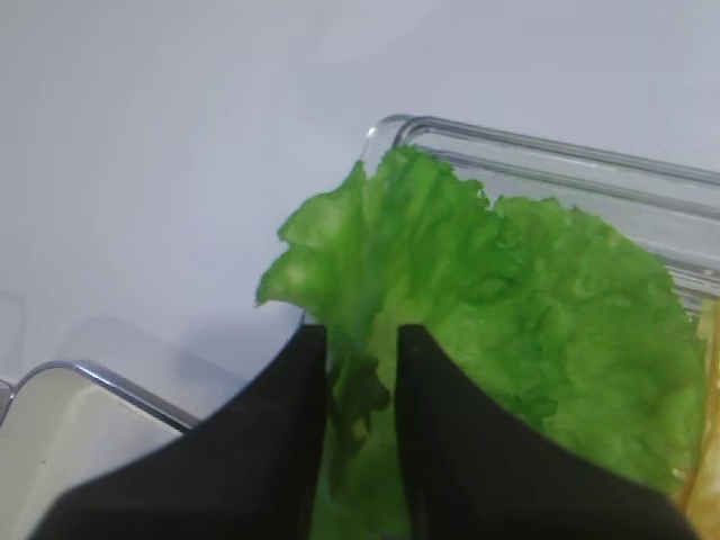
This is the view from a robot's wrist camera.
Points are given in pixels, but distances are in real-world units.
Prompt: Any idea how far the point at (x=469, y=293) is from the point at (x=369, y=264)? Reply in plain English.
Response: The 3D distance between the point at (x=469, y=293) and the point at (x=369, y=264) comes to 1.7 inches.

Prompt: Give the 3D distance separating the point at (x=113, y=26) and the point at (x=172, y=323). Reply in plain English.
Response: The segment joining the point at (x=113, y=26) and the point at (x=172, y=323) has a length of 7.1 inches.

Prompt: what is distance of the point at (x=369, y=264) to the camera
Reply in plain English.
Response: From the lens, the point at (x=369, y=264) is about 5.5 inches away.

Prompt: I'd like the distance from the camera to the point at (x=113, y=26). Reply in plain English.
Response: The estimated depth of the point at (x=113, y=26) from the camera is 12.4 inches.

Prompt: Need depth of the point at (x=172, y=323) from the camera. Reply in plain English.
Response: The camera depth at the point at (x=172, y=323) is 10.3 inches.

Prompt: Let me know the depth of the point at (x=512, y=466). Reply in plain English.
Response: Along the camera's viewing axis, the point at (x=512, y=466) is 2.5 inches out.

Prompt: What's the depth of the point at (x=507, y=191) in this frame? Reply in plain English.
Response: Measured from the camera, the point at (x=507, y=191) is 7.2 inches away.

